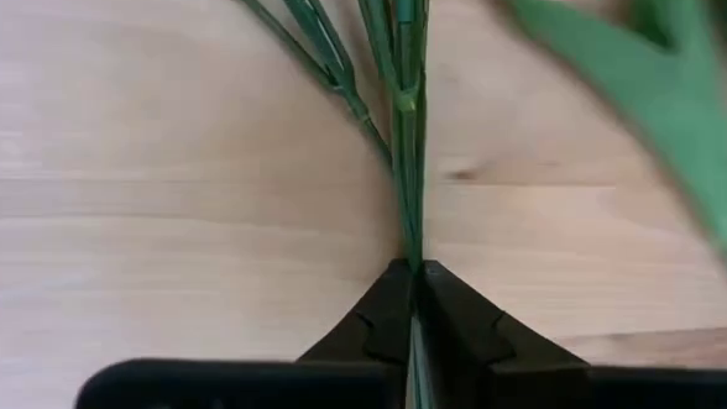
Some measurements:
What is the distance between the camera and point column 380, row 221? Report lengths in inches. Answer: Approx. 4.1 in
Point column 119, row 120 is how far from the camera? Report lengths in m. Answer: Approx. 0.090 m
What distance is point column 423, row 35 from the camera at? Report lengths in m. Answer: Approx. 0.096 m
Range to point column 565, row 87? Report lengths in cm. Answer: Approx. 10.5 cm
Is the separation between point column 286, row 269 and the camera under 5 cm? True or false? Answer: False
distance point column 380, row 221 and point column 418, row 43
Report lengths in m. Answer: Approx. 0.045 m
